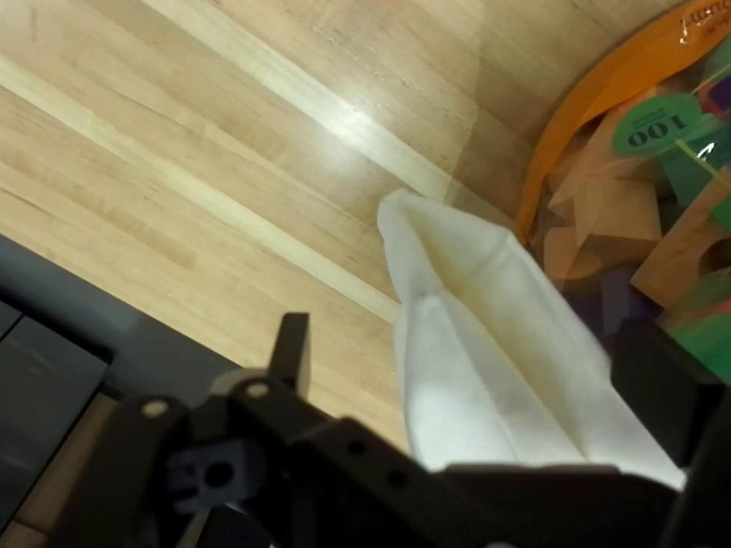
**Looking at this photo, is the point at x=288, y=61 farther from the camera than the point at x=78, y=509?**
yes

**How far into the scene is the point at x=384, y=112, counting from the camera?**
~38 cm

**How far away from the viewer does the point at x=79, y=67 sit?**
~40 cm

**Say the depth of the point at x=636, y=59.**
~30 cm

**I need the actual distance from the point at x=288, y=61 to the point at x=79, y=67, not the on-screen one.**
~16 cm

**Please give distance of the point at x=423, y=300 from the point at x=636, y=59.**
~22 cm

